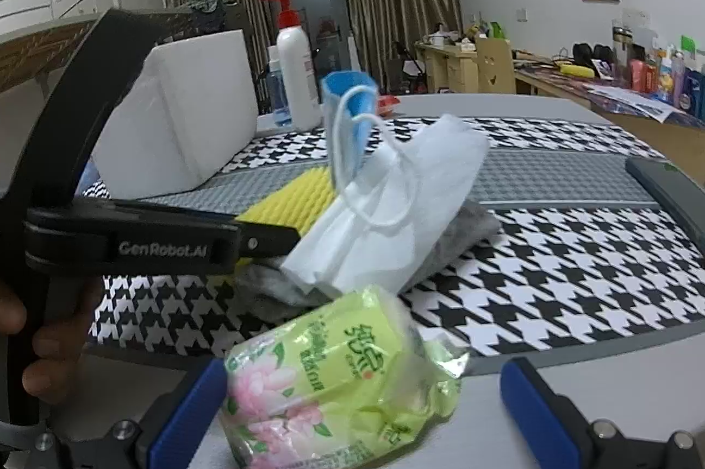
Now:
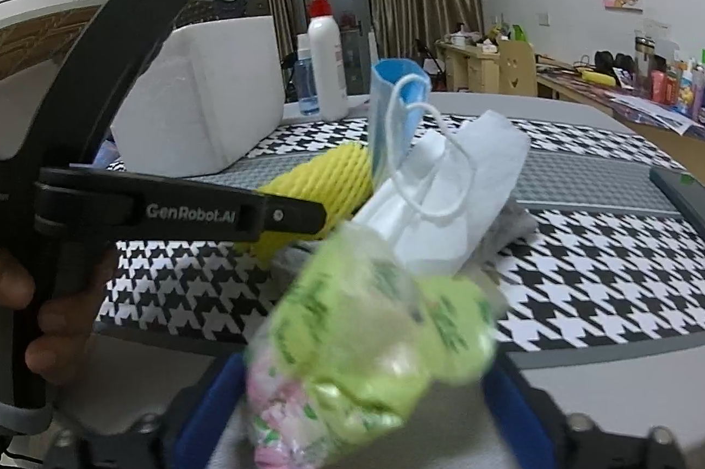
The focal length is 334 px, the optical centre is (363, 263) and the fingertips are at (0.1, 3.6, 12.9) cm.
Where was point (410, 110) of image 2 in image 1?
[358, 121]
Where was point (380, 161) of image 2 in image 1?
[332, 176]
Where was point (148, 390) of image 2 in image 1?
[131, 404]
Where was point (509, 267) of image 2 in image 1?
[470, 271]
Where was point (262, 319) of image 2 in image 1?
[229, 334]
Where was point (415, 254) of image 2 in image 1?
[363, 266]
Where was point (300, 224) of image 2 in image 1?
[274, 248]
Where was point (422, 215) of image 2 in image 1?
[370, 226]
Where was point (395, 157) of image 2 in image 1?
[346, 170]
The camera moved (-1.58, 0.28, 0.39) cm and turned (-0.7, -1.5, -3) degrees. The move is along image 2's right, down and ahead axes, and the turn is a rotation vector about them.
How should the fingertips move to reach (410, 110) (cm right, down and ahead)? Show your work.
Same point in image 1: (358, 121)
Lens distortion: too large to triangulate
Depth by eye ≈ 13.1 cm
Right of the camera ≈ 2.0 cm
Down from the camera ≈ -6.6 cm
From the fingertips = (right, down, depth) − fingertips = (2.0, -6.6, 13.1) − (0.1, 3.6, 12.9) = (1.9, -10.2, 0.2) cm
Between the fingers? no
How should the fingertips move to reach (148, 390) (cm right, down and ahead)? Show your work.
Same point in image 1: (131, 404)
Lens distortion: too large to triangulate
Depth by eye ≈ 11.8 cm
Right of the camera ≈ -9.6 cm
Down from the camera ≈ 5.6 cm
From the fingertips = (right, down, depth) − fingertips = (-9.6, 5.6, 11.8) − (0.1, 3.6, 12.9) = (-9.7, 2.0, -1.1) cm
Between the fingers? no
